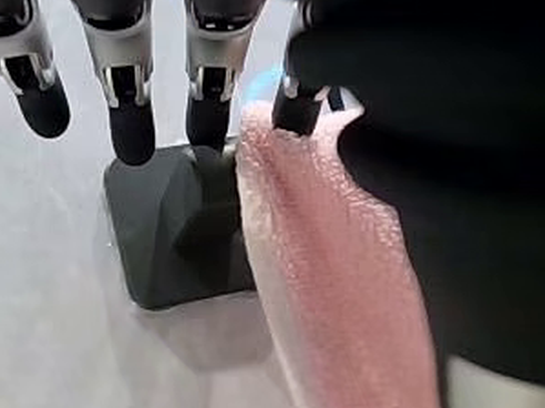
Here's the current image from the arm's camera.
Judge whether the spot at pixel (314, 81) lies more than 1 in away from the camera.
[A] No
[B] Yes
[B] Yes
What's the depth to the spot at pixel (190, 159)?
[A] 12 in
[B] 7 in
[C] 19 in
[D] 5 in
[B] 7 in
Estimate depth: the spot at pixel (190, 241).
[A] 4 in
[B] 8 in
[B] 8 in
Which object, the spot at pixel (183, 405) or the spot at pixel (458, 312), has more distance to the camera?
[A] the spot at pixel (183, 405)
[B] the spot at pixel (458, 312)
[A] the spot at pixel (183, 405)
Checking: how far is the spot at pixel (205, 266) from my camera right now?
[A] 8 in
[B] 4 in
[A] 8 in
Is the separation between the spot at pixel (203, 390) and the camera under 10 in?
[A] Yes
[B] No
[A] Yes
